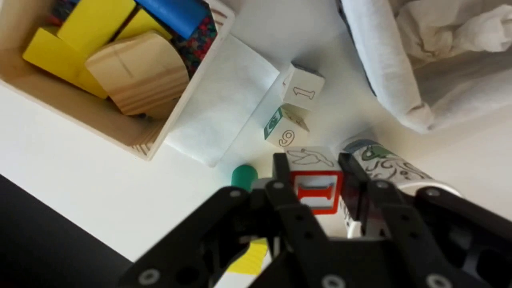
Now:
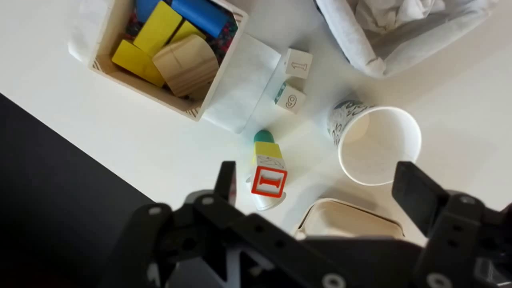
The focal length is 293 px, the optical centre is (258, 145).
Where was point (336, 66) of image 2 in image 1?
[353, 94]
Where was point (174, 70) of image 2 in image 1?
[120, 80]
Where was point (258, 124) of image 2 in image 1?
[239, 157]
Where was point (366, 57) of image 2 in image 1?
[408, 103]
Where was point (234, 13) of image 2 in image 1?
[214, 11]
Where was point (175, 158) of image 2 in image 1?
[124, 189]
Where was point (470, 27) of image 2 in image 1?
out of view
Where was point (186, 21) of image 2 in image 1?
[142, 10]
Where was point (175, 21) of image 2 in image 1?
[125, 9]
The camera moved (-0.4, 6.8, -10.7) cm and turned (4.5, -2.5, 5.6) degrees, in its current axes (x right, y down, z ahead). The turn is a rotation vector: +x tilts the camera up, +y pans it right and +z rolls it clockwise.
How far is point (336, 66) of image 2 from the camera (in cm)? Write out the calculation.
In image 1: (353, 94)
Lens distortion: small
Without the rotation = (353, 94) rotated by (-4.5, 2.5, -5.6) degrees = (362, 107)
Parallax in y = 107 - 66 = 41 px
Pixels from centre = 107 - 145 = -38 px
Depth = (focal length × move down - pixels from centre × move ahead) / parallax = (293 × 6.8 - (-38) × (-10.7)) / 41 = (1992.4 - 406.6) / 41 = 1585.8 / 41 = 38.7 cm
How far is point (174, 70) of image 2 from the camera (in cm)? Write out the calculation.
In image 1: (120, 80)
Lens distortion: small
Without the rotation = (120, 80) rotated by (-4.5, 2.5, -5.6) degrees = (133, 117)
Parallax in y = 117 - 70 = 47 px
Pixels from centre = 117 - 145 = -28 px
Depth = (focal length × move down - pixels from centre × move ahead) / parallax = (293 × 6.8 - (-28) × (-10.7)) / 47 = (1992.4 - 299.6) / 47 = 1692.8 / 47 = 36.0 cm
